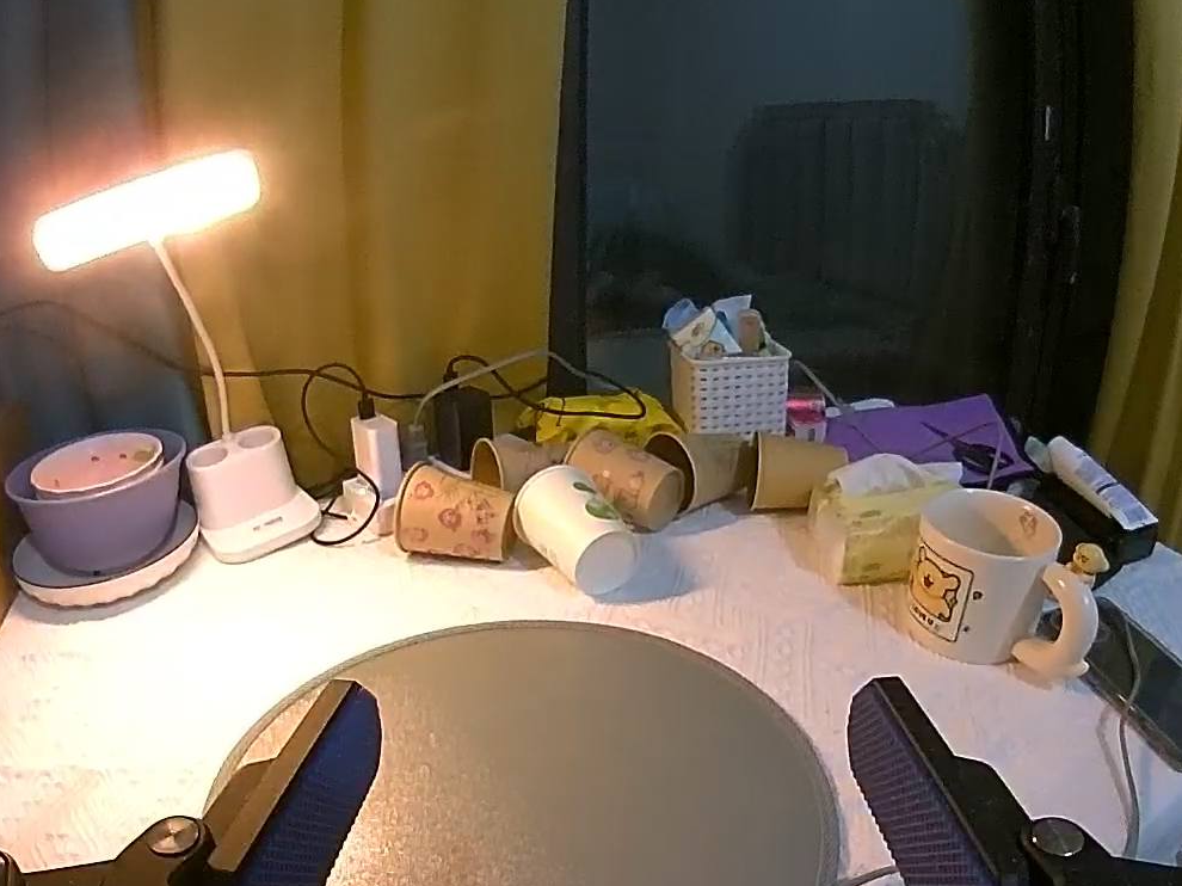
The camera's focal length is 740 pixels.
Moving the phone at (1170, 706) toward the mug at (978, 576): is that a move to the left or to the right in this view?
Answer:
left
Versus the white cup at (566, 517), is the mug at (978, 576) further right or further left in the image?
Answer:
right
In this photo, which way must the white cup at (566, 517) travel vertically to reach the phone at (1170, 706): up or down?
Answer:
down
